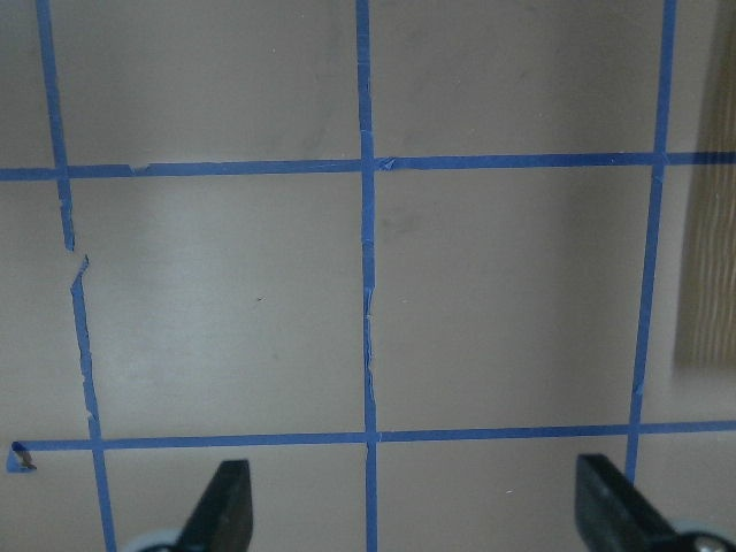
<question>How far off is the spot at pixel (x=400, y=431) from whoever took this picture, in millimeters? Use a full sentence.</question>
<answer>Along the camera's viewing axis, the spot at pixel (x=400, y=431) is 482 mm out.</answer>
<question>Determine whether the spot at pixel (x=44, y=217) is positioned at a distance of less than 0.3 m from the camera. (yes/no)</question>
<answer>no</answer>
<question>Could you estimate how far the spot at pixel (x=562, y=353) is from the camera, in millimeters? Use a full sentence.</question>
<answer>The spot at pixel (x=562, y=353) has a depth from the camera of 469 mm.</answer>
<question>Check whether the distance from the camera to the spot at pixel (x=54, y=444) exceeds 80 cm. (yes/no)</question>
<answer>no</answer>
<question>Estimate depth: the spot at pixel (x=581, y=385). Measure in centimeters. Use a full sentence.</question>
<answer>From the lens, the spot at pixel (x=581, y=385) is about 47.6 cm away.</answer>
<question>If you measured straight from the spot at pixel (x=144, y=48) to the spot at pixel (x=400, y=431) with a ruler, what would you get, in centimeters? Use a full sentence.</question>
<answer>Taking depth into account, the spot at pixel (x=144, y=48) and the spot at pixel (x=400, y=431) are 38.1 cm apart.</answer>
